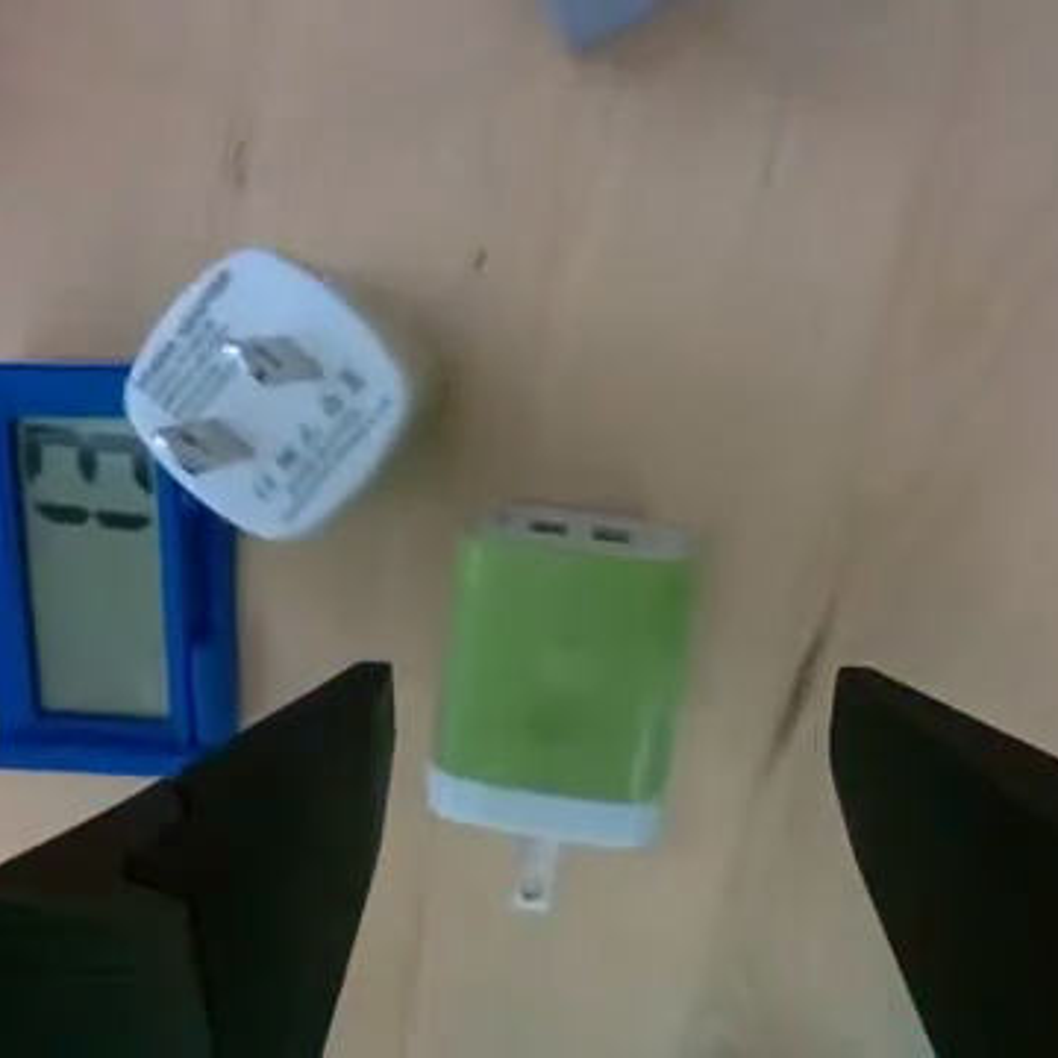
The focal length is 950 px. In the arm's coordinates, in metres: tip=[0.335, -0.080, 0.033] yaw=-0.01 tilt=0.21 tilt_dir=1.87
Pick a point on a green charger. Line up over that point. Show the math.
Green charger: pixel (565, 674)
Going straight down, the gripper lands at: (605, 668)
Gap right in the picture ≈ -0.005 m
Gap up in the picture ≈ -0.001 m
Picture right, in the arm's axes = (cos(yaw), sin(yaw)) = (cos(-0.01), sin(-0.01)) = (1.000, -0.010)
Picture up, in the arm's axes = (-sin(yaw), cos(yaw)) = (0.010, 1.000)
Move = gap right × picture right + gap up × picture up = -0.005 × (1.000, -0.010) + (-0.001) × (0.010, 1.000) = (-0.005, -0.001) m
Goal = tip + move = (0.335, -0.080) + (-0.005, -0.001) = (0.330, -0.081) m
Length of the move = √((-0.005)² + (-0.001)²) = 0.005 m
Lined up before the move (within 0.02 m)? 0.005 < 0.02, so yes
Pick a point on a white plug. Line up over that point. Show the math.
White plug: pixel (268, 395)
Going straight down, the gripper lands at: (605, 668)
Gap right in the picture ≈ -0.039 m
Gap up in the picture ≈ 0.036 m
Picture right, in the arm's axes = (cos(yaw), sin(yaw)) = (cos(-0.01), sin(-0.01)) = (1.000, -0.010)
Picture up, in the arm's axes = (-sin(yaw), cos(yaw)) = (0.010, 1.000)
Move = gap right × picture right + gap up × picture up = -0.039 × (1.000, -0.010) + 0.036 × (0.010, 1.000) = (-0.039, 0.036) m
Goal = tip + move = (0.335, -0.080) + (-0.039, 0.036) = (0.296, -0.044) m
Length of the move = √((-0.039)² + 0.036²) = 0.053 m
Lined up before the move (within 0.02 m)? 0.053 ≥ 0.02, so no
